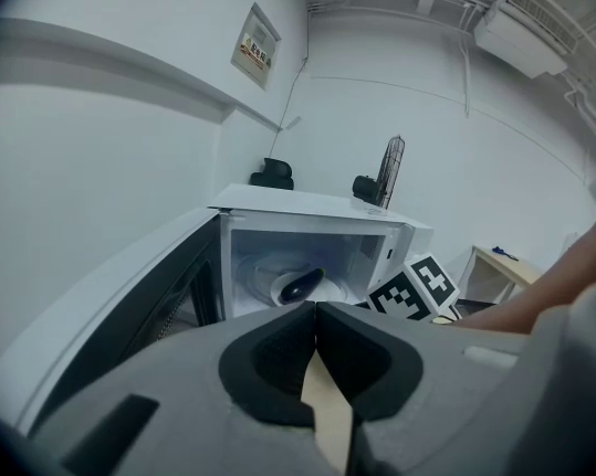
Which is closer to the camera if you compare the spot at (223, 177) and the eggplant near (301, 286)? The eggplant near (301, 286)
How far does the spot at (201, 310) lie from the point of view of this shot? About 18.3 centimetres
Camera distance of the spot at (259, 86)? About 94.6 centimetres
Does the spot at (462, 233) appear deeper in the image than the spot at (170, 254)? Yep
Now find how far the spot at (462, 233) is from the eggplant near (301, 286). About 192.2 centimetres
